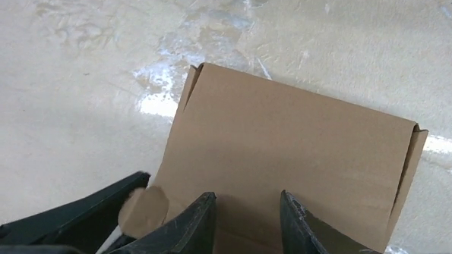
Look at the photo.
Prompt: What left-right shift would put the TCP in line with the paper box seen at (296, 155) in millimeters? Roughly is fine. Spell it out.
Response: right twenty-six millimetres

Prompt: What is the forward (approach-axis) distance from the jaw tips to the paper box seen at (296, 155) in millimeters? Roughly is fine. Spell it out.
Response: twenty-three millimetres

